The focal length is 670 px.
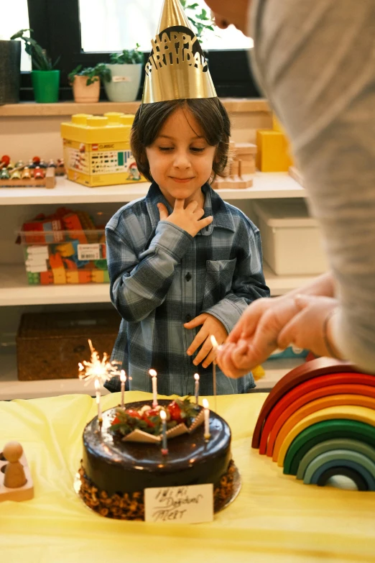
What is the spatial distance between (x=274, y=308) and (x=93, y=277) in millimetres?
1809

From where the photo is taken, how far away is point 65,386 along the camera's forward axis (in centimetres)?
251

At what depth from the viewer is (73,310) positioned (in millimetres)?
2863

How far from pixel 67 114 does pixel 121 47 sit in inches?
16.6

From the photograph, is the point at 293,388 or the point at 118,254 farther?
the point at 118,254

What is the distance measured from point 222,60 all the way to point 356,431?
217 centimetres

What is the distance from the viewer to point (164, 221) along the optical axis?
1549 mm

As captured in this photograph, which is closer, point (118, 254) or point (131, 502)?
point (131, 502)

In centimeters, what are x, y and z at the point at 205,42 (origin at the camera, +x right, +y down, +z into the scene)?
(7, -102, 287)

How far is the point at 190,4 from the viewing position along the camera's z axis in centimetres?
273

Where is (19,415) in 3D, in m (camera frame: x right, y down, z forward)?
(-0.35, 0.27, 1.38)

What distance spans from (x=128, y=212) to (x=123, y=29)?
1.53m

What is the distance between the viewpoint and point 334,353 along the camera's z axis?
25.9 inches

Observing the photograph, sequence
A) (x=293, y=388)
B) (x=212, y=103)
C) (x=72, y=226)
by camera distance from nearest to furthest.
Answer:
1. (x=293, y=388)
2. (x=212, y=103)
3. (x=72, y=226)

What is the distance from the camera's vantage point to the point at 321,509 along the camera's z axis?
1068 mm

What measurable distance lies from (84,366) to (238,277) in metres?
1.07

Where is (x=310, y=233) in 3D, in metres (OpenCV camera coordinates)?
(0.46, -0.18, 2.54)

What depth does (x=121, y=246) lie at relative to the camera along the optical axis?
1.60 m

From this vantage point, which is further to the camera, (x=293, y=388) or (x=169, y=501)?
(x=293, y=388)

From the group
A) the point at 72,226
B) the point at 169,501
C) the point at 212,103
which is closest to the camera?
the point at 169,501

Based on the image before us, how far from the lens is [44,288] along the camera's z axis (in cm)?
248

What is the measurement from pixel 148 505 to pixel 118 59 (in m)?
2.12

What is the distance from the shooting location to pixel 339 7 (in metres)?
0.47
